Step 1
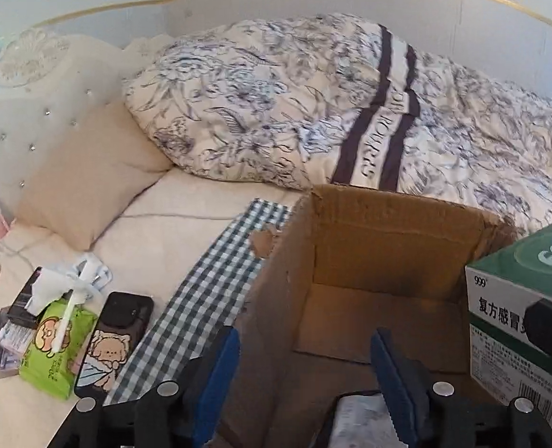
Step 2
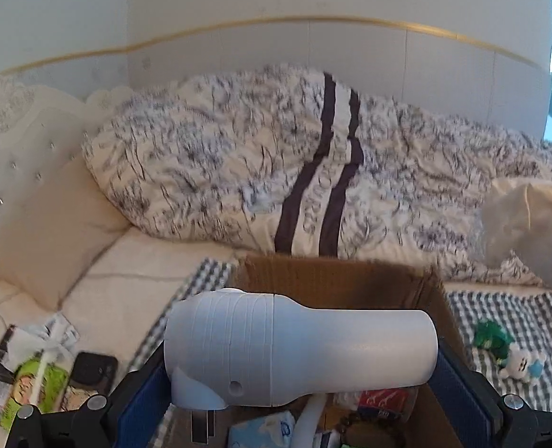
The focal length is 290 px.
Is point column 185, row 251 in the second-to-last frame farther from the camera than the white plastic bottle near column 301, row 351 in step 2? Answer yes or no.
yes

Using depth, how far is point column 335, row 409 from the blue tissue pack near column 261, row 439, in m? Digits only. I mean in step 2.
0.093

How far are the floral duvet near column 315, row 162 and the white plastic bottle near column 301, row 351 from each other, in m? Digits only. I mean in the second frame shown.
0.652

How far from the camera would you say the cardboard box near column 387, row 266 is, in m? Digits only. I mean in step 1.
0.314

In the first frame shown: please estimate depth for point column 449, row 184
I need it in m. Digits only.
0.442

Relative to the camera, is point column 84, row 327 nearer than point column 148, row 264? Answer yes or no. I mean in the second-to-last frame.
yes

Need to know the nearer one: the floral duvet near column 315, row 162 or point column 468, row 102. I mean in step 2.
floral duvet near column 315, row 162

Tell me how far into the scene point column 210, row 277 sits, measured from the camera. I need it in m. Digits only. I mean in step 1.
0.391

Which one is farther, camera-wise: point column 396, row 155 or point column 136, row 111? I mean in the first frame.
point column 136, row 111

